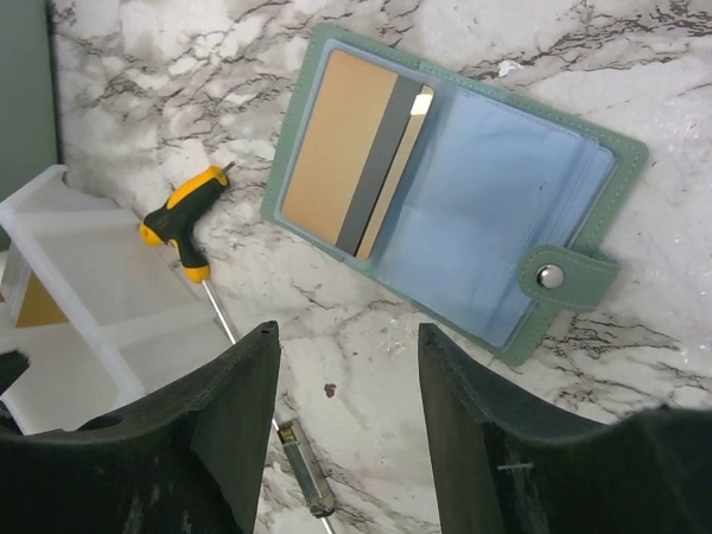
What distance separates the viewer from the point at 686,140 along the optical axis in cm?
16.5

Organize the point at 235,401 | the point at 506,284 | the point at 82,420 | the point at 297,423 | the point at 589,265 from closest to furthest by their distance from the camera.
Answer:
the point at 235,401
the point at 589,265
the point at 506,284
the point at 297,423
the point at 82,420

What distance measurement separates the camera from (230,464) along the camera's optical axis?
0.312 feet

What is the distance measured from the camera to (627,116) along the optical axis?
0.569 ft

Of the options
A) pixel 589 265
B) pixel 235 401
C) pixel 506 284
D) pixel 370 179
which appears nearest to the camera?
pixel 235 401

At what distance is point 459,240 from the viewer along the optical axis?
204mm

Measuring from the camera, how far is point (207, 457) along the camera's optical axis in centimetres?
8.1

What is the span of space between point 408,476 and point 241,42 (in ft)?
0.837

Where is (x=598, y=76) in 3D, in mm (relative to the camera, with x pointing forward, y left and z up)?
(176, -93, 73)

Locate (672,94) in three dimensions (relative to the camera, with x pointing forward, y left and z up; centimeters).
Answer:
(16.5, -11.5, 6.3)

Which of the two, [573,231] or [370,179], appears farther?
[370,179]

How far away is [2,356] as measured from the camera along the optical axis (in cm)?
24.6

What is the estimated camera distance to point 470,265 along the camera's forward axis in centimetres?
20.3

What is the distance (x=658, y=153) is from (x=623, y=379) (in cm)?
9.1

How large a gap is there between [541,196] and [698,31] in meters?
0.075

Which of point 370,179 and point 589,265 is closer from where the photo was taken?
point 589,265

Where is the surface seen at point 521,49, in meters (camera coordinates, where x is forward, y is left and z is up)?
(0.188, -0.068, 0.089)

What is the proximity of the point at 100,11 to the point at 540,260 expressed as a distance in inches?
12.70

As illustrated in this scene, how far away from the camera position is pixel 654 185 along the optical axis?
0.173 meters

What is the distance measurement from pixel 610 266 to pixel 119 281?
10.05 inches

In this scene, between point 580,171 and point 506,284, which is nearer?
point 580,171

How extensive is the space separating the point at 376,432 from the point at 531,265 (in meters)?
0.137

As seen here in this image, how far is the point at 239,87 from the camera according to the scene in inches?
10.36
